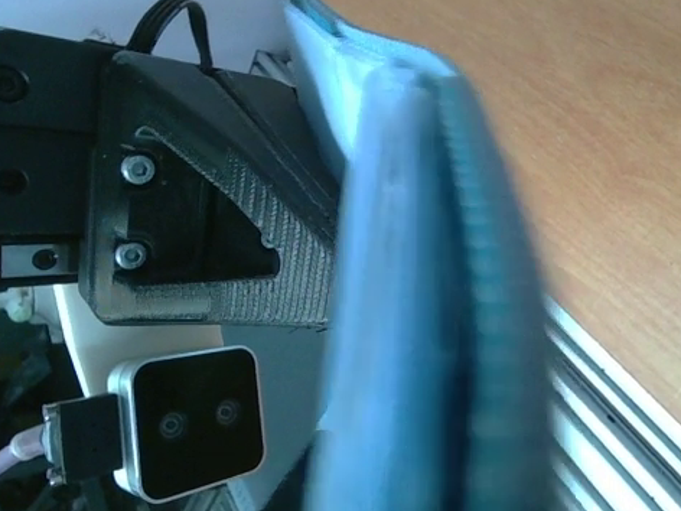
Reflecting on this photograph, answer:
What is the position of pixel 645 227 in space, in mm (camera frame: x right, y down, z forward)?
(202, -19, 361)

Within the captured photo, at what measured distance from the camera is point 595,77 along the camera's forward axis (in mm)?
389

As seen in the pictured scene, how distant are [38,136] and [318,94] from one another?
0.067 meters

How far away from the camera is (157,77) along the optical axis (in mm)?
128

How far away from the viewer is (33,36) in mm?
128

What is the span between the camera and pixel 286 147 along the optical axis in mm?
123

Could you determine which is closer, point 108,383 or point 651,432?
point 108,383

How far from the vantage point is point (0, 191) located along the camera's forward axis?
0.461ft

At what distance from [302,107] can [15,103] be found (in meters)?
0.064

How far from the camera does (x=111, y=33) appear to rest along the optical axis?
643 millimetres

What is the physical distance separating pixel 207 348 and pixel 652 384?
0.303 meters

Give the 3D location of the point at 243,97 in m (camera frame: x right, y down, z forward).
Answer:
(-0.023, -0.038, 0.137)

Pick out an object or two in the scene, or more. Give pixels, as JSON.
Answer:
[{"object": "card holder", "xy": [429, 348]}]

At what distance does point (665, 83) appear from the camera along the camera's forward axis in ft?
1.151

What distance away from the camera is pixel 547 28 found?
41.8 centimetres

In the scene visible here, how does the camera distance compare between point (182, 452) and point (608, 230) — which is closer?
point (182, 452)

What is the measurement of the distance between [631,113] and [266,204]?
0.344m
